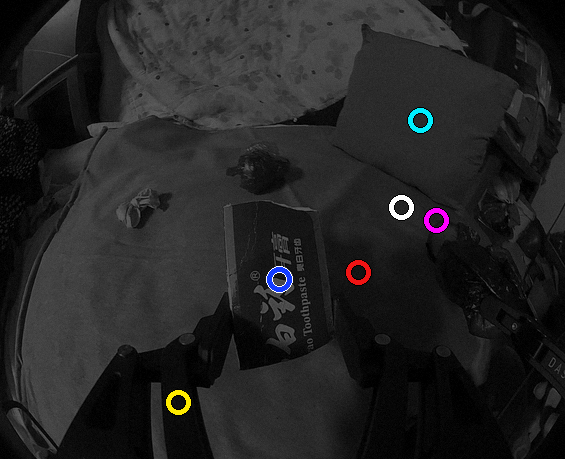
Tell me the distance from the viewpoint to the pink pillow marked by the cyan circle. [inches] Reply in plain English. About 12.4 inches from the camera.
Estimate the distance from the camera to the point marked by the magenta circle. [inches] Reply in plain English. It's 13.6 inches away.
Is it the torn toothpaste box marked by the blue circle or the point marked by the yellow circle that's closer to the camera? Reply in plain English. The point marked by the yellow circle is the nearer one.
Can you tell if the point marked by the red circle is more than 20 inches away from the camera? Nope
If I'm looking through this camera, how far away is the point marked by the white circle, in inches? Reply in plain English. The camera is 14.3 inches from the point marked by the white circle.
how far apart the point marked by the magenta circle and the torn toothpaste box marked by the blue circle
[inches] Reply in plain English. Estimated: 15.5 inches.
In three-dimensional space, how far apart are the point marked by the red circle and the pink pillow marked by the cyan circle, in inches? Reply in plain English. Looks like 13.4 inches.
